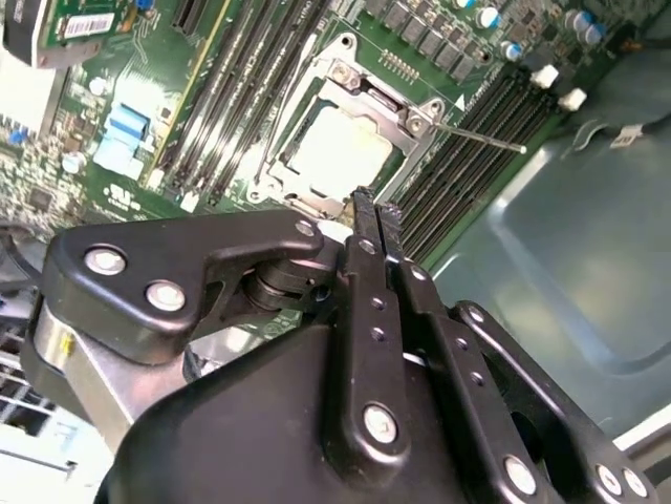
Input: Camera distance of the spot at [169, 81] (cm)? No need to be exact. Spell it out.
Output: Twenty centimetres.
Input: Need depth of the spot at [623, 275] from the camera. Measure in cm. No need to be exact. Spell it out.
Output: Sixteen centimetres.
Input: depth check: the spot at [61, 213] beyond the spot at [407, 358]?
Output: Yes.
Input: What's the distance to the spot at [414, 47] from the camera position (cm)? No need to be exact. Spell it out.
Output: Twenty centimetres.
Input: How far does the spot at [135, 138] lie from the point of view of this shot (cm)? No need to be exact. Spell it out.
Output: Twenty-two centimetres.
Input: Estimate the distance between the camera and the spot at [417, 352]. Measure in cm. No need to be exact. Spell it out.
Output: Ten centimetres.
